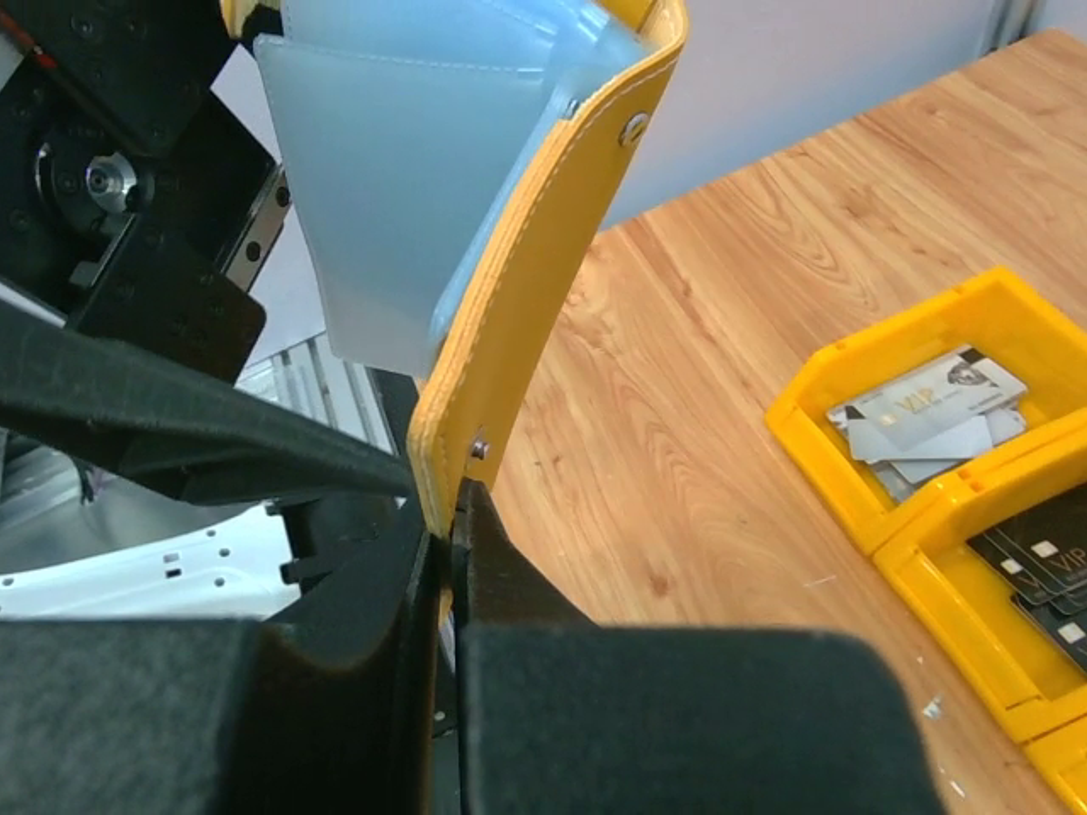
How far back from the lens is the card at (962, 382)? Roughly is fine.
Around 51 centimetres
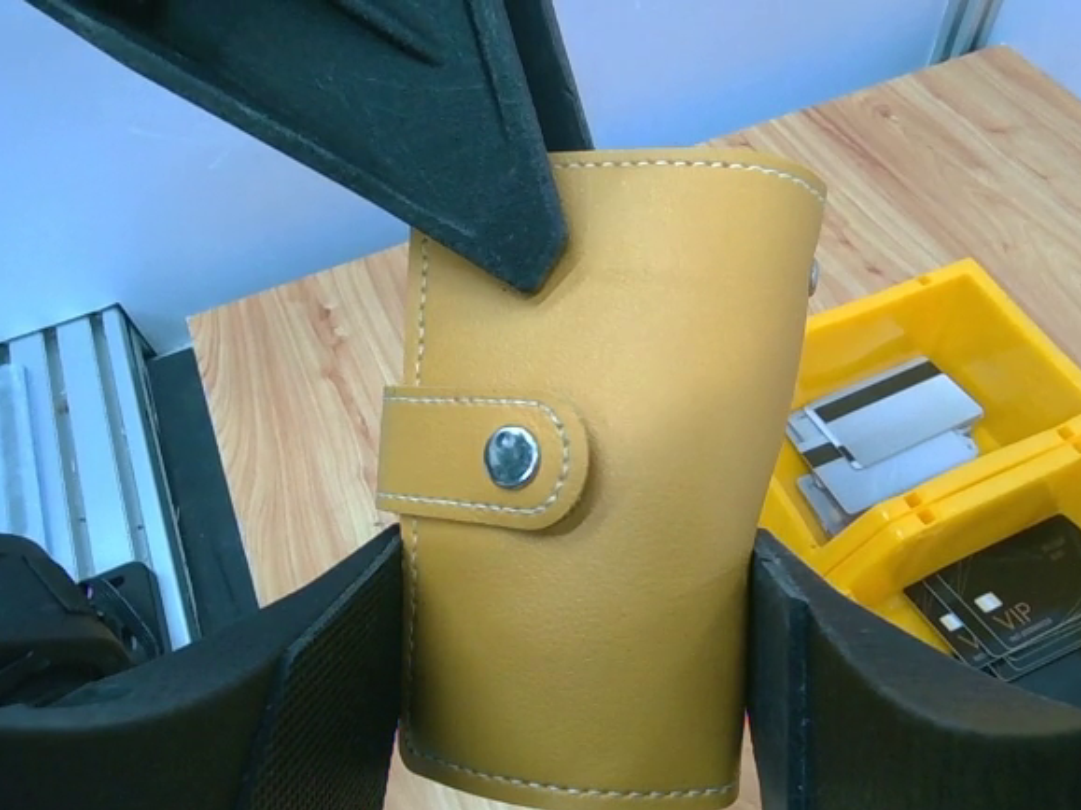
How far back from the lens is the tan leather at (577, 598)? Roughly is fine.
Around 12 centimetres
